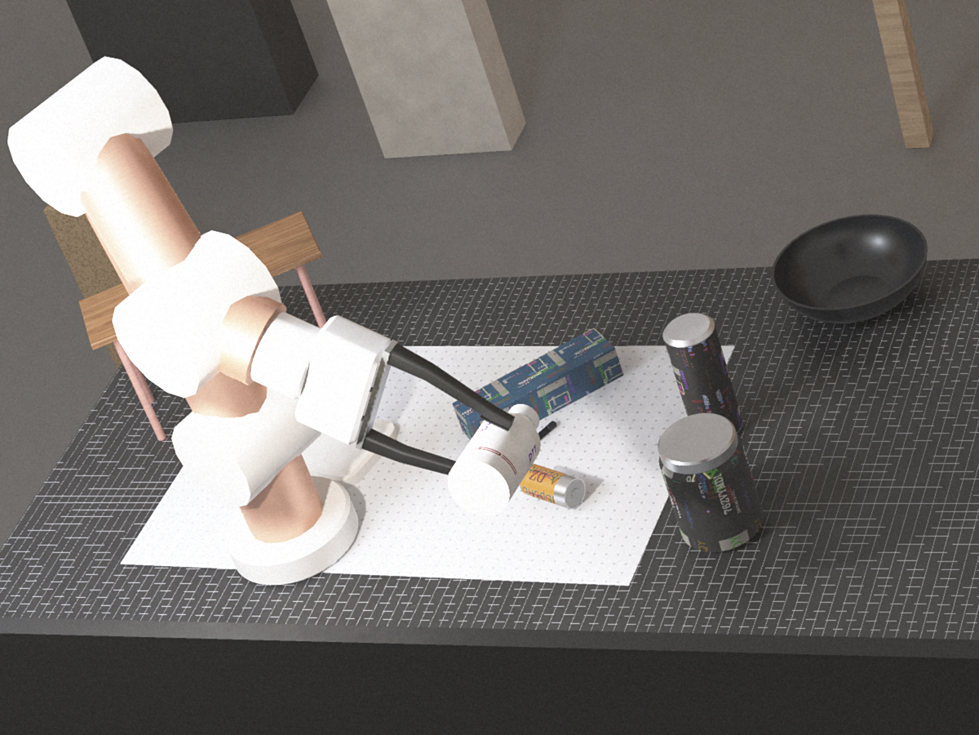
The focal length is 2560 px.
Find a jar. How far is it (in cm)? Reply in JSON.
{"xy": [710, 483], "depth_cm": 242.3}
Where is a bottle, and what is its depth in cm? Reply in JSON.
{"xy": [495, 463], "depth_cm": 224.3}
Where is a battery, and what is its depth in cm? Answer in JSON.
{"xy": [553, 487], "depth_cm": 258.6}
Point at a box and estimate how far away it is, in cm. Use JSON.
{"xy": [550, 380], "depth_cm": 271.3}
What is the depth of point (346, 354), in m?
2.28
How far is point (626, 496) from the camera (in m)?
2.59
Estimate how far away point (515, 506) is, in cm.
262.6
